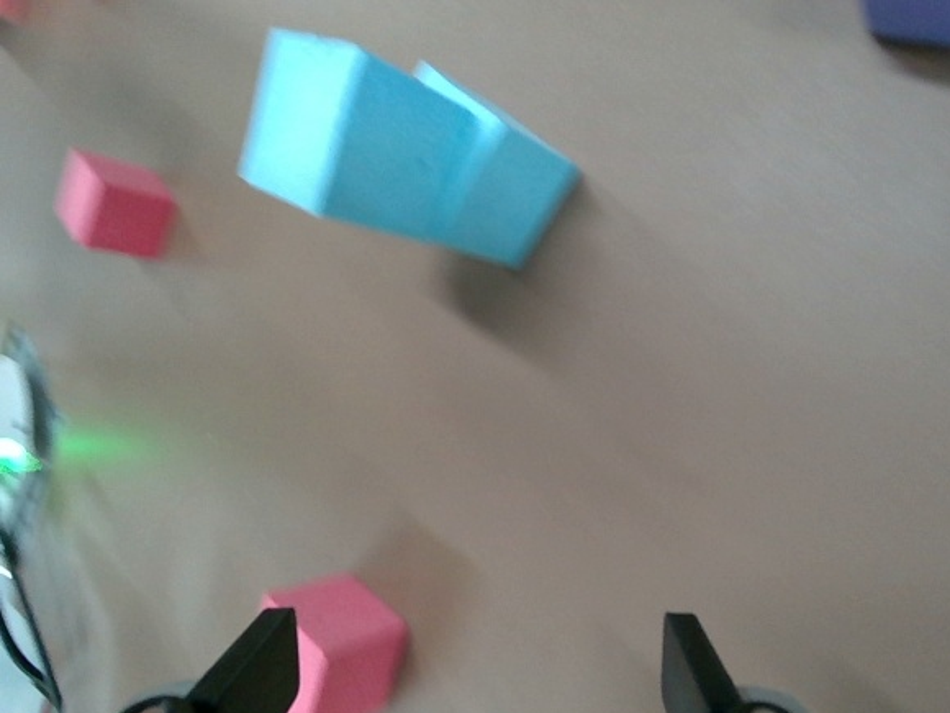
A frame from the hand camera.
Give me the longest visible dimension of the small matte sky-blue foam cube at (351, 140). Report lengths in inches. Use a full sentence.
Tip to tip, the small matte sky-blue foam cube at (351, 140) measures about 3.3 in.
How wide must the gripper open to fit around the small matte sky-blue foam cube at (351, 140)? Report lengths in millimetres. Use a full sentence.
From the image, the width of the small matte sky-blue foam cube at (351, 140) is estimated at 58 mm.
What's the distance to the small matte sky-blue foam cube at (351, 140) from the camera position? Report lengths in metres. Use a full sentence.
The small matte sky-blue foam cube at (351, 140) lies at roughly 0.231 m from the camera.
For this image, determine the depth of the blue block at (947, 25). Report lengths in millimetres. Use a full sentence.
From the lens, the blue block at (947, 25) is about 211 mm away.
